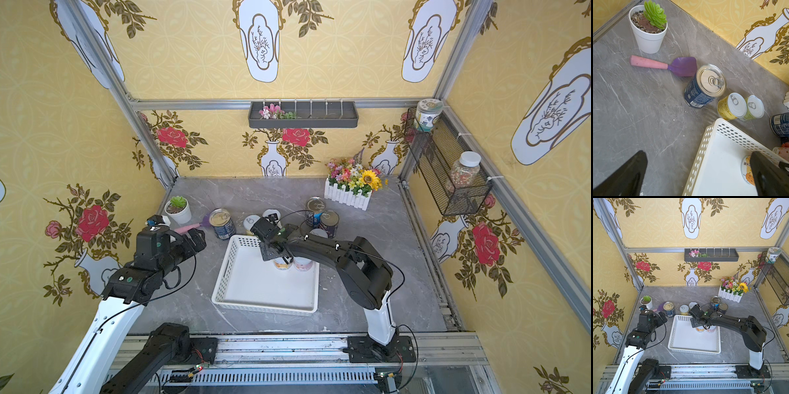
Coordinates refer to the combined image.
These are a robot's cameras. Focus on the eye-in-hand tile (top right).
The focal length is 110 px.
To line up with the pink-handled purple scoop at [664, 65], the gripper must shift left.
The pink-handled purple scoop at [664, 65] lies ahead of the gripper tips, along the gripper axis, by 0.277 meters.
